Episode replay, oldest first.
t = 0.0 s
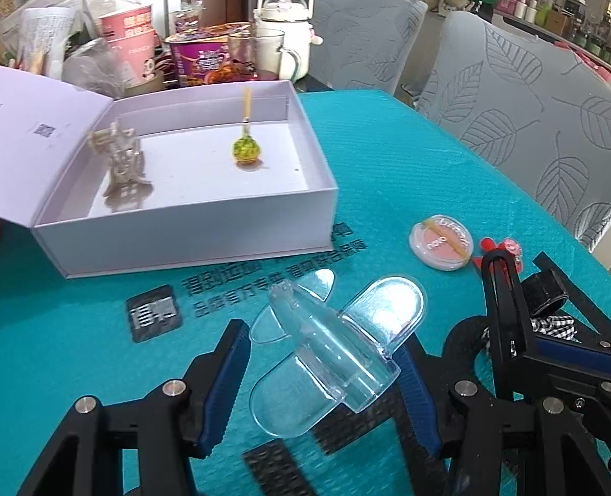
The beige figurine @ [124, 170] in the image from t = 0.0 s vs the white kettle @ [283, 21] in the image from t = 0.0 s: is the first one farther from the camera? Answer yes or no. no
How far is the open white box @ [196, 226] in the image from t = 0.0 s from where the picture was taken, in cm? roughly 19.6 cm
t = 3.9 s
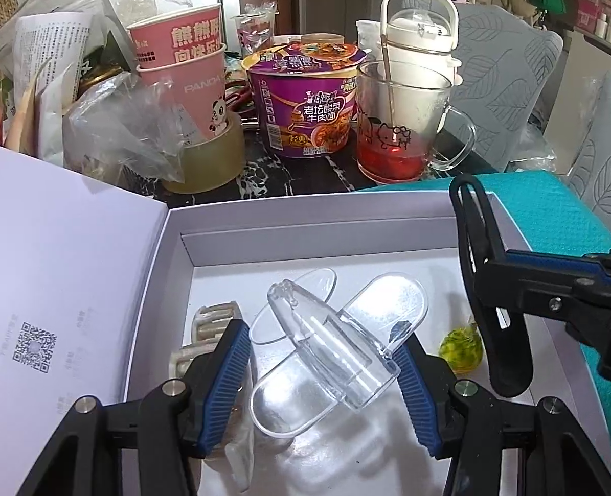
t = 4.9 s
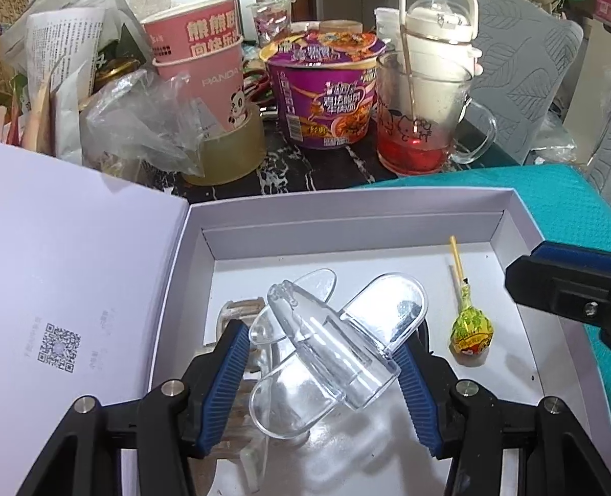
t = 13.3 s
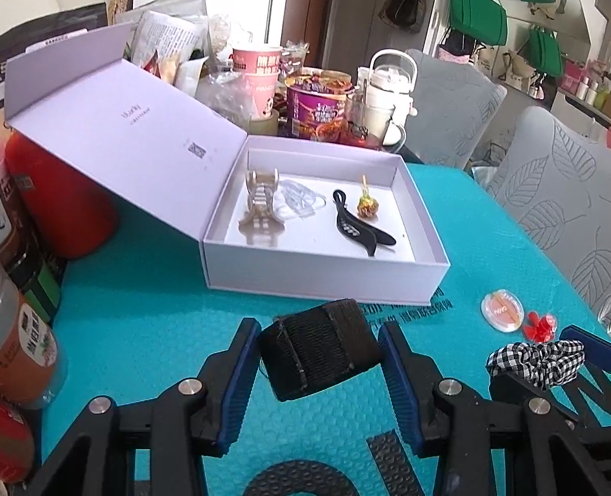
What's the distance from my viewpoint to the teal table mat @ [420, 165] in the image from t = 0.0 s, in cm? roughly 32.9 cm
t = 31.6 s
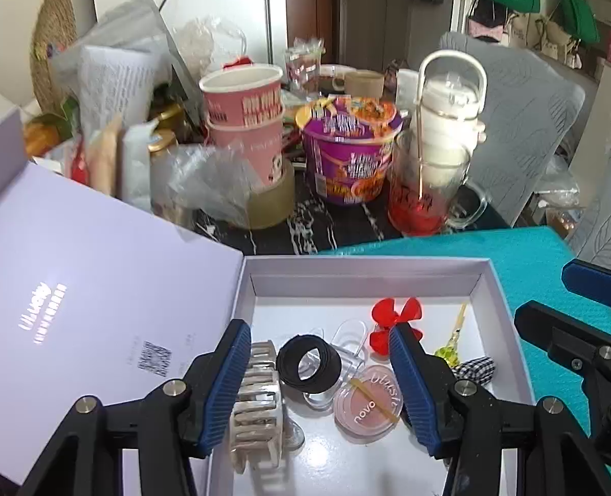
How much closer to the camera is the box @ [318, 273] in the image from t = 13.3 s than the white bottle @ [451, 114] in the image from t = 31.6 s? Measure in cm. 6.7 cm
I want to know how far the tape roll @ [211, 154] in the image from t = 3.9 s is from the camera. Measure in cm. roughly 28.6 cm
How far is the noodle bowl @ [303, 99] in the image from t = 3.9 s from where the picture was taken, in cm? roughly 27.6 cm
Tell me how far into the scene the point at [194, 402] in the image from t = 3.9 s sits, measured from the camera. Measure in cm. roughly 7.2 cm
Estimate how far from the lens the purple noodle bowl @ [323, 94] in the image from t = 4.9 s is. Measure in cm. roughly 27.3 cm
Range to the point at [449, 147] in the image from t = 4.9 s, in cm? roughly 26.8 cm
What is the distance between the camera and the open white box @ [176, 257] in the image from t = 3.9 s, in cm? roughly 18.6 cm
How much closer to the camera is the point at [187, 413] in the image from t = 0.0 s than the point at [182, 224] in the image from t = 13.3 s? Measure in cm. 17.4 cm
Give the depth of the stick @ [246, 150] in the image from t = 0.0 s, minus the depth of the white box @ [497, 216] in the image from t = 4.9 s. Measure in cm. 8.9 cm
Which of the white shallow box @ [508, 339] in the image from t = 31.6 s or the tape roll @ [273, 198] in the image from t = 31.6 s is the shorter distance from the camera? the white shallow box
